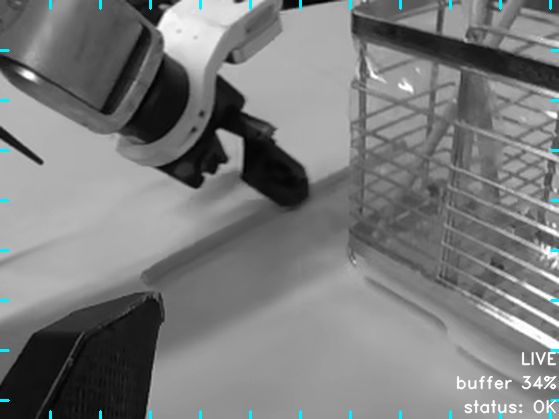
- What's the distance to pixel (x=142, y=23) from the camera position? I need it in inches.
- 12 inches
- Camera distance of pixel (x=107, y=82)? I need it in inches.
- 12 inches
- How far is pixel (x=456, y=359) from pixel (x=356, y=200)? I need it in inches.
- 4 inches
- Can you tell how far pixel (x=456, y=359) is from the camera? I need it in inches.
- 12 inches
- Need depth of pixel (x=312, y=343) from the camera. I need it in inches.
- 13 inches
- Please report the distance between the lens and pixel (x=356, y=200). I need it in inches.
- 13 inches
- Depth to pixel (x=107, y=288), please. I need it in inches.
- 14 inches
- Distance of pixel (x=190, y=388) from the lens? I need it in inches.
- 12 inches
